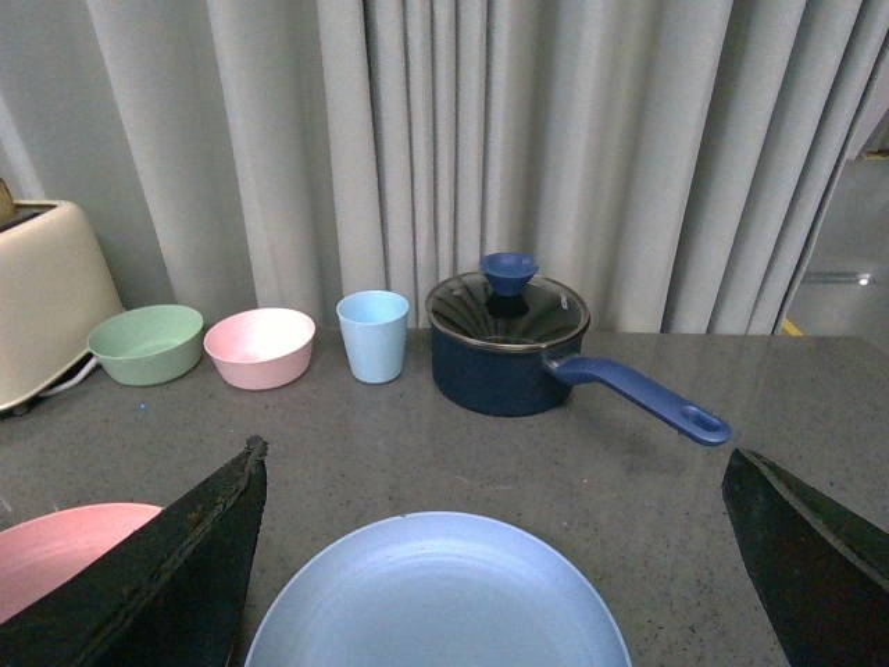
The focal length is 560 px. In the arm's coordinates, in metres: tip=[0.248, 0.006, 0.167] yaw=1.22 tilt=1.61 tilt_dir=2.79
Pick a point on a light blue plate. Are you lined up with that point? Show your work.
Light blue plate: at (438, 596)
Where the gripper would land, going straight down: below the picture
Offset right in the picture ≈ -0.021 m
Offset up in the picture ≈ 0.172 m
Picture right, in the arm's axes = (cos(yaw), sin(yaw)) = (cos(1.22), sin(1.22)) = (0.344, 0.939)
Picture up, in the arm's axes = (-sin(yaw), cos(yaw)) = (-0.939, 0.344)
Move = offset right * picture right + offset up * picture up = -0.021 * (0.344, 0.939) + 0.172 * (-0.939, 0.344) = (-0.169, 0.039) m
Goal = tip + move = (0.248, 0.006) + (-0.169, 0.039) = (0.079, 0.045) m
Length of the move = sqrt((-0.169)^2 + 0.039^2) = 0.173 m
Lined up (within 0.02 m)? 0.173 >= 0.02, so no
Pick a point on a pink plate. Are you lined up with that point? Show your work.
Pink plate: at (64, 549)
Where the gripper would land, going straight down: below the picture
Offset right in the picture ≈ -0.281 m
Offset up in the picture ≈ 0.191 m
Picture right, in the arm's axes = (cos(yaw), sin(yaw)) = (cos(1.22), sin(1.22)) = (0.344, 0.939)
Picture up, in the arm's axes = (-sin(yaw), cos(yaw)) = (-0.939, 0.344)
Move = offset right * picture right + offset up * picture up = -0.281 * (0.344, 0.939) + 0.191 * (-0.939, 0.344) = (-0.276, -0.198) m
Goal = tip + move = (0.248, 0.006) + (-0.276, -0.198) = (-0.028, -0.192) m
Length of the move = sqrt((-0.276)^2 + (-0.198)^2) = 0.340 m
Lined up (within 0.02 m)? 0.340 >= 0.02, so no
